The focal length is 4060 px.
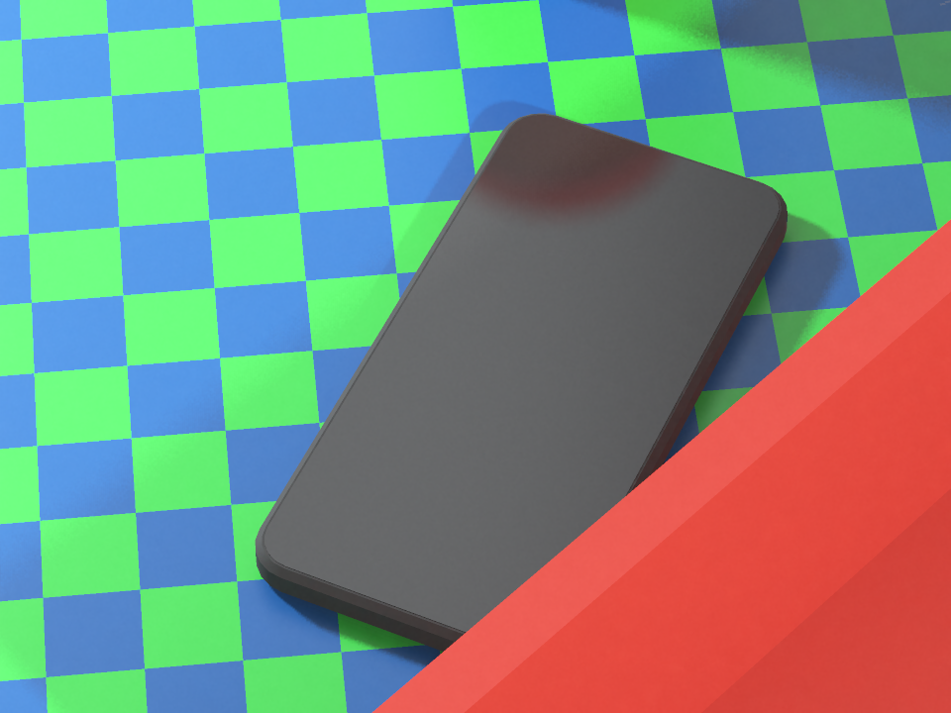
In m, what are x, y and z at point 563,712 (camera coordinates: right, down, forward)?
(0.017, 0.067, 0.768)

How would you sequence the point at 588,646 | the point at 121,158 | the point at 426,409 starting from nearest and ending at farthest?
the point at 588,646 < the point at 426,409 < the point at 121,158

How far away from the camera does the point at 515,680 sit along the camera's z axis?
2.441ft

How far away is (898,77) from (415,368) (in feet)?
0.47

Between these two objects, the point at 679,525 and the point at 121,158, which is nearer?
the point at 679,525

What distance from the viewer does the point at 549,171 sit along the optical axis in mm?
908

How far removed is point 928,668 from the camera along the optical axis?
0.83m

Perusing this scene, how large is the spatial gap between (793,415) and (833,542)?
0.05m

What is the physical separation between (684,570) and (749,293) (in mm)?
128

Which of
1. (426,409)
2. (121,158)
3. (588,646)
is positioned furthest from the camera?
(121,158)

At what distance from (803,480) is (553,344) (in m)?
0.10

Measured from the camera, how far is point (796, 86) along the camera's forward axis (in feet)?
3.07

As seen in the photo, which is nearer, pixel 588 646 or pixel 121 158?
pixel 588 646

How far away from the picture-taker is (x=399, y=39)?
946 millimetres

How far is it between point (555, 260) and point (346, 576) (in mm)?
96

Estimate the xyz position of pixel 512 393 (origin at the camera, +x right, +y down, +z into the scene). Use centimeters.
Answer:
(0.8, 0.8, 86.8)

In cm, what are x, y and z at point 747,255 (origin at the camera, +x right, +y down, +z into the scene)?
(6.0, -2.2, 89.2)

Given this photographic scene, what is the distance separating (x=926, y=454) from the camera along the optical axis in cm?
83.6

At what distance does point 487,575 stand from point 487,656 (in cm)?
9.5

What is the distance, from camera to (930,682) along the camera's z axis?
32.50 inches

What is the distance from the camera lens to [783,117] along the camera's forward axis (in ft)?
3.05

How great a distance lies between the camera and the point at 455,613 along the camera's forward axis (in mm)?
831
